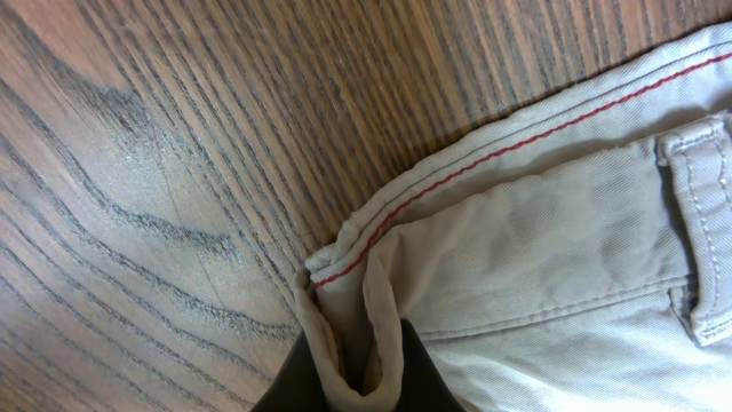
How distant is the spot at pixel (509, 47) from the spot at pixel (405, 110)? (Unit: inches) Leave out the unit.
1.0
From the camera, how far is the spot at pixel (509, 47)? (Unit: inches) Leave out the unit.
3.2
I need to know: is the spot at pixel (10, 238) over 6 inches from the camera?
No.
Estimate the camera's range to the spot at pixel (172, 296). (Unit: inches) Leave out the unit.
3.9
Estimate the distance between the camera and the spot at pixel (454, 152). (Unit: inches) Leave out the unit.
3.4
How far from the spot at pixel (630, 315) is the spot at pixel (172, 296)? (Unit: inches) Leave out the unit.
4.9
Report the depth value at the spot at pixel (374, 175). (Unit: inches) Leave out the unit.
3.5
What distance separates the spot at pixel (630, 315) from the camera? (Unit: inches) Leave out the unit.
4.0
